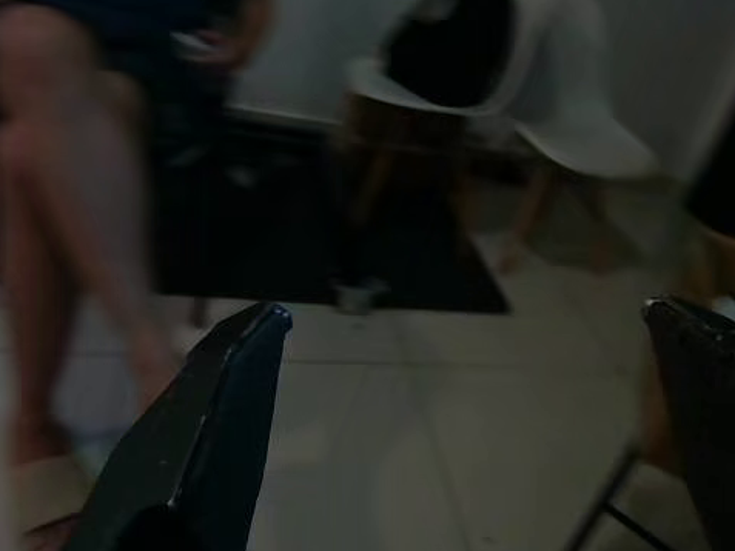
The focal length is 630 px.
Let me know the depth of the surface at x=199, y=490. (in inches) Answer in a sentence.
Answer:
From the lens, the surface at x=199, y=490 is about 2.8 in away.
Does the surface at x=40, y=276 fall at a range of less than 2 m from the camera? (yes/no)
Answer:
yes
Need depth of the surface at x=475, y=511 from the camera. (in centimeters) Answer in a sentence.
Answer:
The z-distance from the camera to the surface at x=475, y=511 is 105.0 cm.
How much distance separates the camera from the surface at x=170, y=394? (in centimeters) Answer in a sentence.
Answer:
Seen from the camera, the surface at x=170, y=394 lies at a depth of 8.6 cm.
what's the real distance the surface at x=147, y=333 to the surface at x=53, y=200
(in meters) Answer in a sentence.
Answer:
Going straight from the surface at x=147, y=333 to the surface at x=53, y=200 covers 0.195 m.
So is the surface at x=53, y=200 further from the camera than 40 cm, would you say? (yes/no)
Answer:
yes
